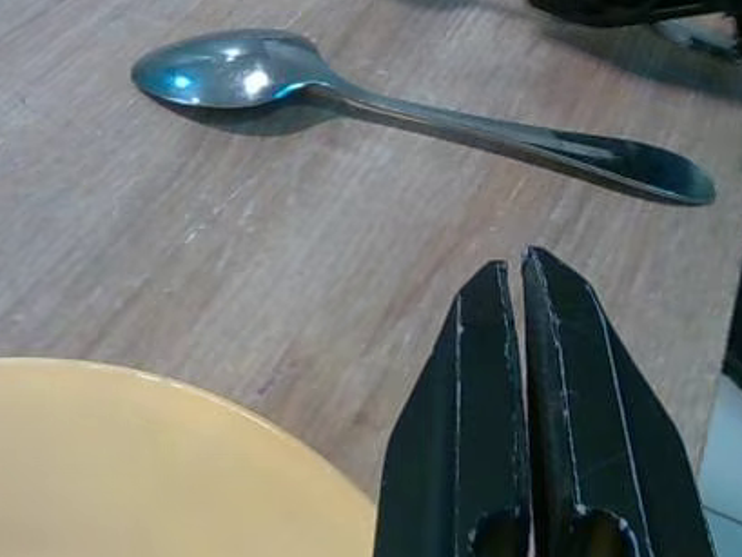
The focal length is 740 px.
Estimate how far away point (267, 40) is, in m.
0.23
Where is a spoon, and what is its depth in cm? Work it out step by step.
Location: (254, 66)
Edges: (153, 52), (681, 156)
Size in pixels = √((681 - 153)² + (156 - 52)²) = 538 px
Actual size ≈ 17.2 cm
Depth = focal length × actual size / size in pixels = 740 × 17.2 / 538 = 23.7 cm
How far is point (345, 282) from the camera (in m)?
0.19
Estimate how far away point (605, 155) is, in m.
0.23
